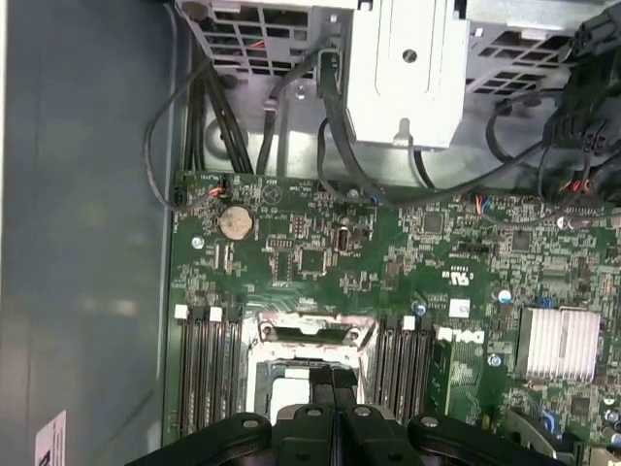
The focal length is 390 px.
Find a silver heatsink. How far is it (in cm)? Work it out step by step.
Location: (557, 337)
Edge pixels: (520, 340), (596, 346)
Size in the image = √((596 − 520)² + (346 − 340)²) = 76 px
Actual size ≈ 4.7 cm
Depth = focal length × actual size / size in the image = 390 × 4.7 / 76 = 24.1 cm
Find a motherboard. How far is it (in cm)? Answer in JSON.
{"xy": [467, 317], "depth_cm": 24.8}
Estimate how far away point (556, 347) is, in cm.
23.9
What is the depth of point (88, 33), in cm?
14.2
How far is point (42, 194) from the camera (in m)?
0.123
